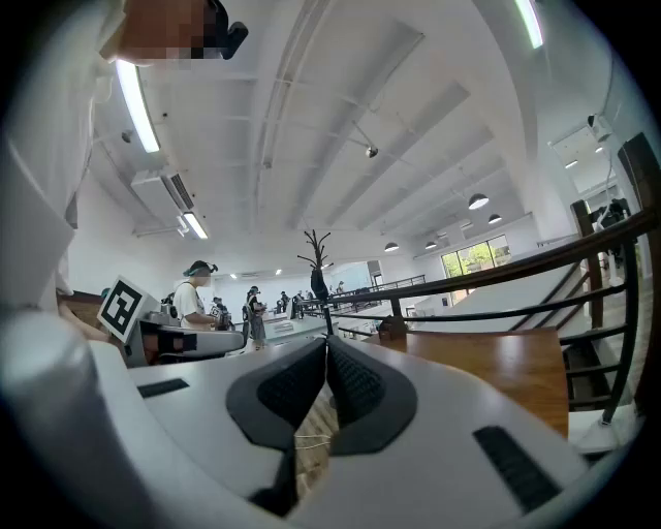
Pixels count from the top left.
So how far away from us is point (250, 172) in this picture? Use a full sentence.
In this image, the depth of point (250, 172) is roughly 257.4 cm.
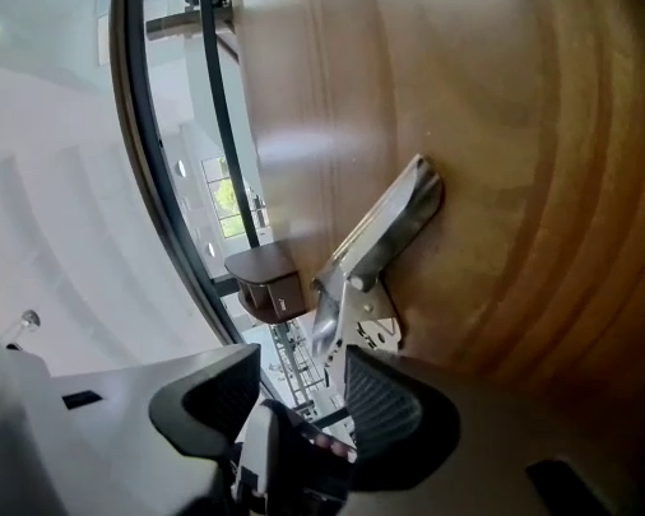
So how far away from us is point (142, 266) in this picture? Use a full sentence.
In this image, the depth of point (142, 266) is roughly 348.2 cm.
